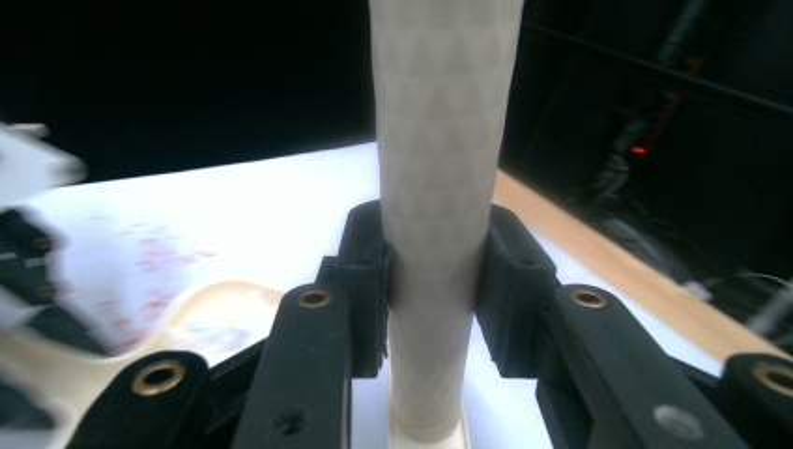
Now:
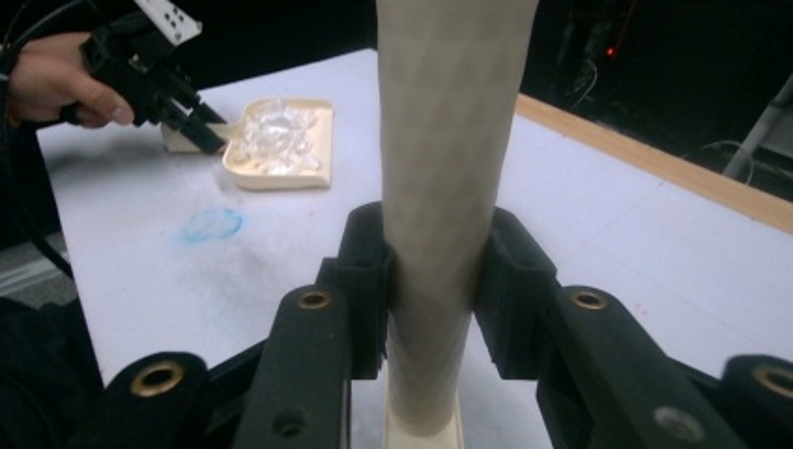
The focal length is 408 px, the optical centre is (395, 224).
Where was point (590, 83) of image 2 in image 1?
[614, 180]
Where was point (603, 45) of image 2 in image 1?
[634, 143]
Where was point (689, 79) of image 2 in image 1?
[728, 198]
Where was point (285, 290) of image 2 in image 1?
out of view
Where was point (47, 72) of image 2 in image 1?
out of view
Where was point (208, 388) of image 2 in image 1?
on the gripper
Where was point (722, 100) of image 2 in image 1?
[767, 228]
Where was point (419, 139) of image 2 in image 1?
moved
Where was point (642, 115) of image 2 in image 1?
[668, 223]
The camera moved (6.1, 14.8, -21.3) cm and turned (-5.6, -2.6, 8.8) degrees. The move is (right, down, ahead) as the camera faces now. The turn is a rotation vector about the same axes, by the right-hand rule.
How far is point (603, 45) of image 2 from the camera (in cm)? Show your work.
Match in image 1: (634, 143)
Lens distortion: small
Corrected for the turn = (634, 143) rotated by (5.6, 2.6, -8.8) degrees = (648, 58)
Parallax in x = 648 - 603 = 45 px
Pixels from centre = 648 - 395 = 253 px
Depth = (focal length · move right - pixels from centre · move ahead) / parallax = (408 · 6.1 - 253 · (-21.3)) / 45 = (2488.8 - (-5388.9)) / 45 = 7877.7 / 45 = 175.1 cm
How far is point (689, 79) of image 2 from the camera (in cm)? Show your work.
Match in image 1: (728, 198)
Lens distortion: small
Corrected for the turn = (728, 198) rotated by (5.6, 2.6, -8.8) degrees = (755, 101)
Parallax in x = 755 - 689 = 66 px
Pixels from centre = 755 - 395 = 360 px
Depth = (focal length · move right - pixels from centre · move ahead) / parallax = (408 · 6.1 - 360 · (-21.3)) / 66 = (2488.8 - (-7668)) / 66 = 10156.8 / 66 = 153.9 cm
